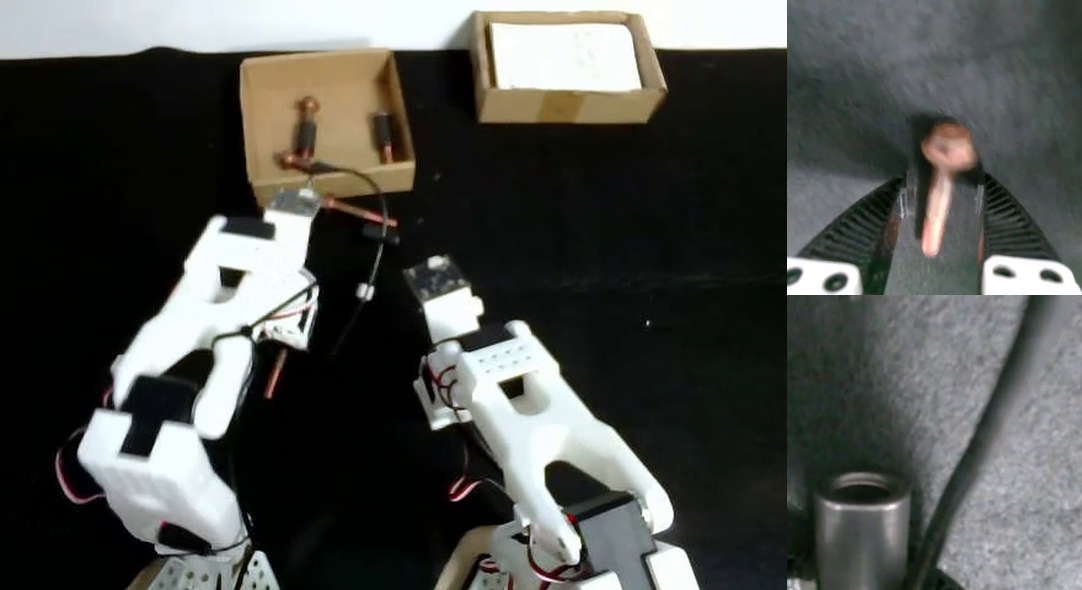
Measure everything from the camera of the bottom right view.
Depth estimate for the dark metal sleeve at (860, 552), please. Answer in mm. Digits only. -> 104
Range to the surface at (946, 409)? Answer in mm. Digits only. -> 108
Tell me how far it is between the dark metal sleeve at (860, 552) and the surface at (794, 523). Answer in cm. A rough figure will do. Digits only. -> 2
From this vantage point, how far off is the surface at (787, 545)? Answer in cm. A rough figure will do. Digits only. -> 12
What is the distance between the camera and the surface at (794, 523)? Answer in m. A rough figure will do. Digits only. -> 0.11
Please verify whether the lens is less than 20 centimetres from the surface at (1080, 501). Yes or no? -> Yes
